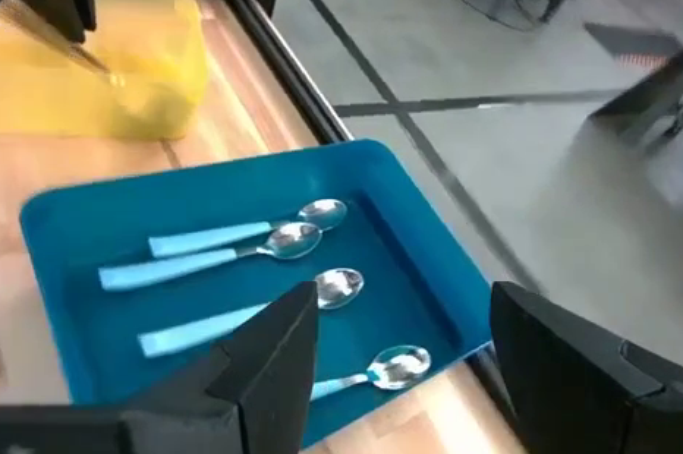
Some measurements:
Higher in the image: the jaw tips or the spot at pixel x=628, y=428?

The jaw tips

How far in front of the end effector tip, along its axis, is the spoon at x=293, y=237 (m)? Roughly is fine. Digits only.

0.24

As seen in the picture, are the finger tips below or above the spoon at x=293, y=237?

Below

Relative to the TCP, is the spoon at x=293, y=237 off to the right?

No

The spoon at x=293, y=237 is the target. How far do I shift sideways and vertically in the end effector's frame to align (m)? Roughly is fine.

0.07 to the left / 0.08 down

